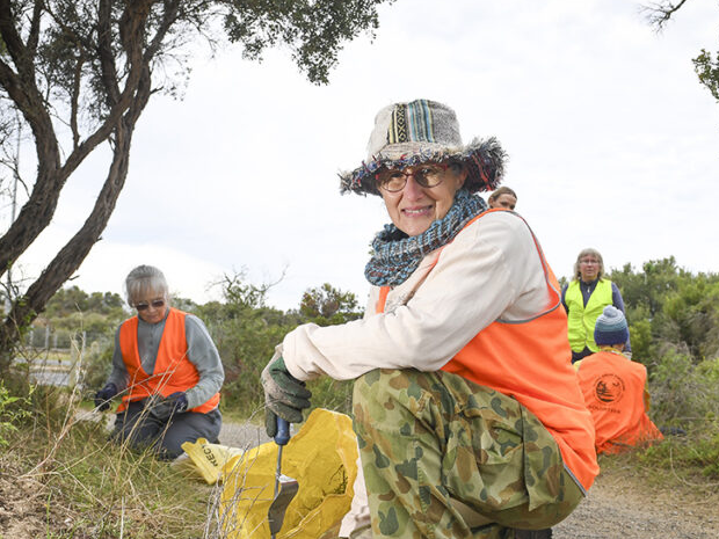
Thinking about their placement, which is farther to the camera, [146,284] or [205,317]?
[205,317]

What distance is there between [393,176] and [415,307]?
0.61 metres

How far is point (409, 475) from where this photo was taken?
2.39 metres

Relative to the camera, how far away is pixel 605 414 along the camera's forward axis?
6.57 metres

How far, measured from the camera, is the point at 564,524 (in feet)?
15.2

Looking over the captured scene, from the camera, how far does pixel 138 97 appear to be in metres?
7.34

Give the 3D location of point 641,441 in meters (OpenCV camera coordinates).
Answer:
(2.42, 1.47, 6.56)

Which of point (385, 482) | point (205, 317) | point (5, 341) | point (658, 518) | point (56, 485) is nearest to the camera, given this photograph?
point (385, 482)

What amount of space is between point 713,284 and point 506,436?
42.2 feet

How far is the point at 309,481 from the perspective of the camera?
121 inches

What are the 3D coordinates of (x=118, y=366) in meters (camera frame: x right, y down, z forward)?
(-1.75, 0.71, 5.72)

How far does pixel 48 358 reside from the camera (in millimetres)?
5404

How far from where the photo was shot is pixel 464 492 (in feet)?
8.04

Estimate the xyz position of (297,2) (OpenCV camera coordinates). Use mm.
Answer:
(-540, -2336, 7053)

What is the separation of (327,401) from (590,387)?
2672mm

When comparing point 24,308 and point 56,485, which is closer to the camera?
point 56,485

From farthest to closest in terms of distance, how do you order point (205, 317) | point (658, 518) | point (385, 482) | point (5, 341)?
point (205, 317), point (5, 341), point (658, 518), point (385, 482)

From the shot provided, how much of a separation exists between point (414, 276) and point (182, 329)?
3.25 meters

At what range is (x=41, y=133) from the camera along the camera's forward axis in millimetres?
6393

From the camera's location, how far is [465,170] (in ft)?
9.22

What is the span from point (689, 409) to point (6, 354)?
5.98m

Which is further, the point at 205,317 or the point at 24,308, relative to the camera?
the point at 205,317

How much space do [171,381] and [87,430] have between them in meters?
0.70
